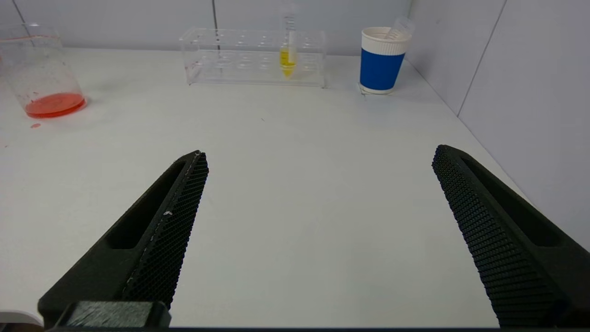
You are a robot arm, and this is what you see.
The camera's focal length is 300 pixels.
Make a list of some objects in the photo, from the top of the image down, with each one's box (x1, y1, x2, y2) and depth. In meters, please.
- tube with yellow liquid: [280, 1, 297, 79], 0.494 m
- clear cup with red liquid: [0, 24, 86, 118], 0.372 m
- blue and white paper cup: [360, 27, 411, 94], 0.462 m
- clear plastic tube rack: [180, 28, 326, 87], 0.574 m

